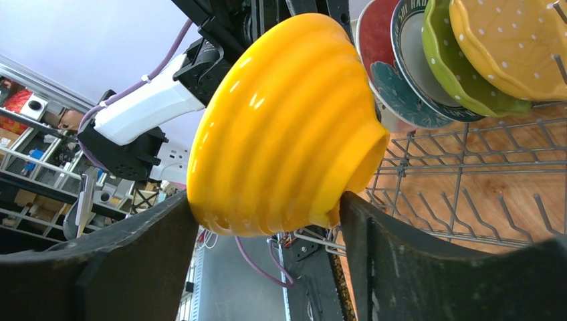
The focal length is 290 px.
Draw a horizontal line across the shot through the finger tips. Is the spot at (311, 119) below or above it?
above

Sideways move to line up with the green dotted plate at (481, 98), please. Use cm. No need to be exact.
24 cm right

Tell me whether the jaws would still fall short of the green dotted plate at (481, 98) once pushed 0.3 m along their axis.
no

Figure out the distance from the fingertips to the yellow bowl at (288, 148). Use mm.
about 48 mm

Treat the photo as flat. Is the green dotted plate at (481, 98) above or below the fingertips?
above

